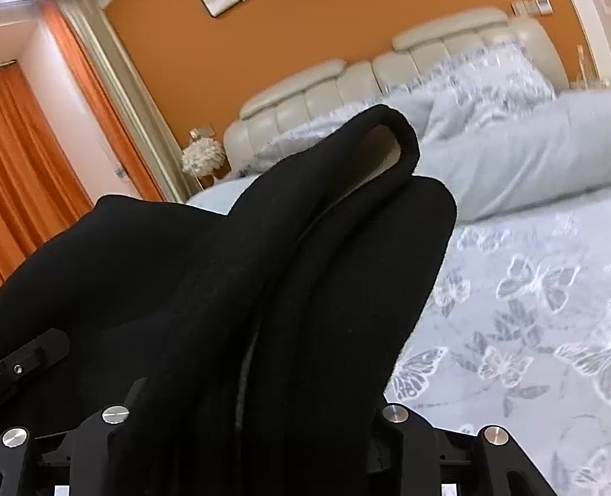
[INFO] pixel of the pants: (310, 277)
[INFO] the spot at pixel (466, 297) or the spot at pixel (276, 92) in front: The spot at pixel (466, 297).
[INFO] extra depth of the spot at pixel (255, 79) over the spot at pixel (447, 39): 0.57 m.
